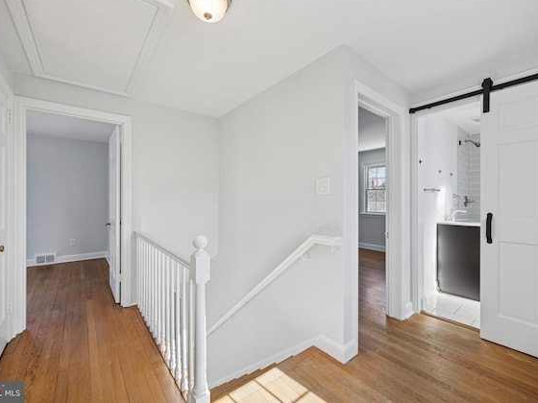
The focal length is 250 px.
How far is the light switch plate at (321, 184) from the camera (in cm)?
194.8
